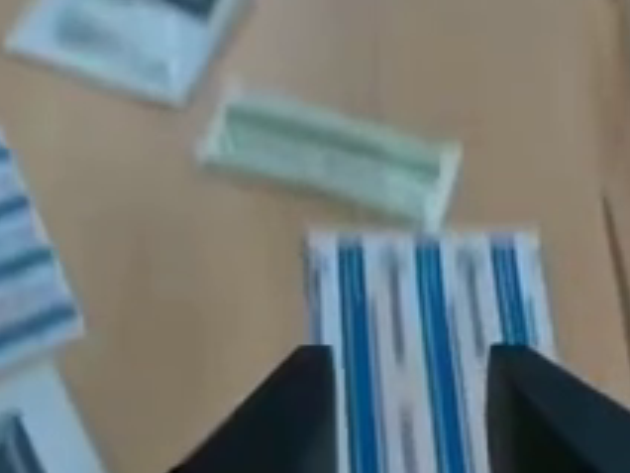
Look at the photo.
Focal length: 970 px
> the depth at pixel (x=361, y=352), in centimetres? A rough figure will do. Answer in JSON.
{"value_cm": 21}
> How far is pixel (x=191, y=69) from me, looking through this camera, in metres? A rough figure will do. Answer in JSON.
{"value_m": 0.25}
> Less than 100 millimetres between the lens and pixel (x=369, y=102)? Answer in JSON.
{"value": false}
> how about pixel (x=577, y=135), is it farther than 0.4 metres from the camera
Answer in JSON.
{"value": false}
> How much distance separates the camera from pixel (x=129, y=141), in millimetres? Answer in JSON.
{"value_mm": 237}
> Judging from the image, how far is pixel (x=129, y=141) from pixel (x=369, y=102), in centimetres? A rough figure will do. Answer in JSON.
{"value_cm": 6}
